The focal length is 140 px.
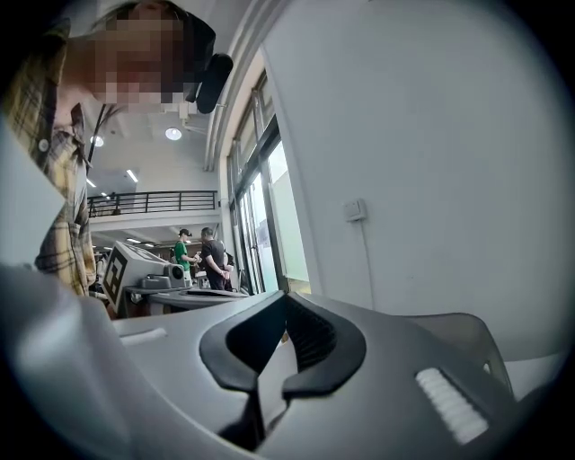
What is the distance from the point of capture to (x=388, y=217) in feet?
1.43

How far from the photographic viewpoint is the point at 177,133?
330.0cm

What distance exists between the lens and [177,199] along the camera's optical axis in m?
4.31

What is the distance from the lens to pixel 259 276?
2346 mm

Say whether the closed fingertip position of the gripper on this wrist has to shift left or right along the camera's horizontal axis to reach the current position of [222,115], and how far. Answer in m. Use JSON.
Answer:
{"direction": "left", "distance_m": 1.929}

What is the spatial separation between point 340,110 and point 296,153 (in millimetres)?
377

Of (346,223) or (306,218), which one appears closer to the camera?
(346,223)

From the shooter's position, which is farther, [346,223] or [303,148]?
[303,148]

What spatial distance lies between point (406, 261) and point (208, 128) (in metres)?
5.25

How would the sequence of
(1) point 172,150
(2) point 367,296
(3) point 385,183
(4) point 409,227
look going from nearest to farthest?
(4) point 409,227
(3) point 385,183
(2) point 367,296
(1) point 172,150

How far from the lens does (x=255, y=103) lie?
223.2 centimetres

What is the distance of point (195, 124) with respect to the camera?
3.47 m

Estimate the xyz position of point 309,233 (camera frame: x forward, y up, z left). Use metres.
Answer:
(0.761, -0.048, -0.119)

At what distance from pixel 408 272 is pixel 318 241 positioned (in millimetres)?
450

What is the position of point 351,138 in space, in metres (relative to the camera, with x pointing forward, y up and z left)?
(0.523, 0.388, -0.285)

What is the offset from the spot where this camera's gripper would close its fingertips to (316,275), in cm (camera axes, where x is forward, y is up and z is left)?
(61.7, -23.0, -16.4)

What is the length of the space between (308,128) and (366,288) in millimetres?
929

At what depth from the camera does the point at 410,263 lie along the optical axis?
0.37 metres

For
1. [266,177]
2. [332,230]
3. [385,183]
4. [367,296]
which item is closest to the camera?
[385,183]

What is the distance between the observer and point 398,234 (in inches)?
15.99

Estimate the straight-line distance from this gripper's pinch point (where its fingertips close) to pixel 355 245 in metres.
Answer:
0.54

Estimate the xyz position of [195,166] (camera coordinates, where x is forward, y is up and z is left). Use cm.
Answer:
(460.0, 233.1, 373.7)

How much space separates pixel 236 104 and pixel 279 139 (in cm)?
246.6

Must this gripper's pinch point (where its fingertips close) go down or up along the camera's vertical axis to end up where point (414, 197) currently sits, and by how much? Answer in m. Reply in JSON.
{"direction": "up", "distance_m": 0.144}

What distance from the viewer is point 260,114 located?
7.189 ft

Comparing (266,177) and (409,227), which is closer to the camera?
(409,227)

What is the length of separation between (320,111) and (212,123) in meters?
4.37
